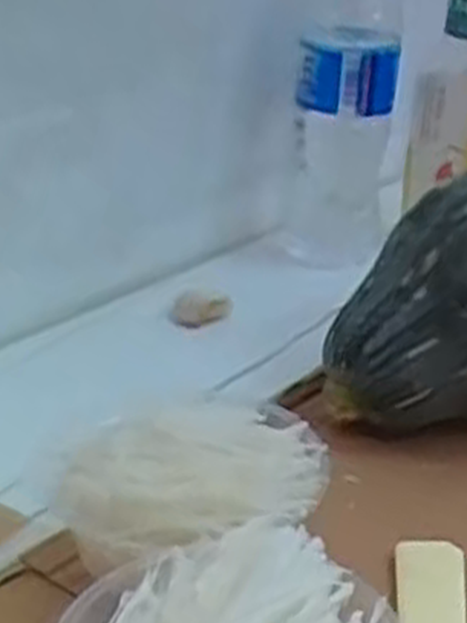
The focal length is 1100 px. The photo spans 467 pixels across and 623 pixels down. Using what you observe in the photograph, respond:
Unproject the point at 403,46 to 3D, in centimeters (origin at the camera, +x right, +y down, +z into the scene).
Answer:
(10.7, -16.4, 71.2)

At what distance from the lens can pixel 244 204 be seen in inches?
31.02

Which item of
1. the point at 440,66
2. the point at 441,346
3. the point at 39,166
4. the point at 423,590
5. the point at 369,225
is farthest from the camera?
the point at 369,225

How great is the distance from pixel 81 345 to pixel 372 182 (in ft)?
0.827

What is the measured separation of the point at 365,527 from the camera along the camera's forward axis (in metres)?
0.480

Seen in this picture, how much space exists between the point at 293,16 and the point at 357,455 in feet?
0.932

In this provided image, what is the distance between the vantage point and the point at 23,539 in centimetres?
47.1

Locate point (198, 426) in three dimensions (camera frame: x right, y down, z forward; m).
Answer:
(-0.014, 0.045, 0.429)

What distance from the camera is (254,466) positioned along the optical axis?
0.418 metres

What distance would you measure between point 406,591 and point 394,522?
5.0 cm

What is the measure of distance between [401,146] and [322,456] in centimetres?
36.5

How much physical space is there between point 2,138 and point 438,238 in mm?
234

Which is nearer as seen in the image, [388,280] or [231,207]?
[388,280]

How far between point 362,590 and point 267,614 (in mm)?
37

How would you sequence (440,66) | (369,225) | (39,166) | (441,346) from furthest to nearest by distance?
(369,225), (440,66), (39,166), (441,346)

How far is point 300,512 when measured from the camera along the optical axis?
40.0 cm

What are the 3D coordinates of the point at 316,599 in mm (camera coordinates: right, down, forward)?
(26, 93, 348)

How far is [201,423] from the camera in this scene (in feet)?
1.417

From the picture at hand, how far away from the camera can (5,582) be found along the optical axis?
44.7 centimetres

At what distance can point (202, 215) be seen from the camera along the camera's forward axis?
76.9 cm

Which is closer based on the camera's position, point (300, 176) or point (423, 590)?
point (423, 590)

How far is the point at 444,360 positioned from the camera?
0.516 meters

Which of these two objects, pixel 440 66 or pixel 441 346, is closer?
pixel 441 346
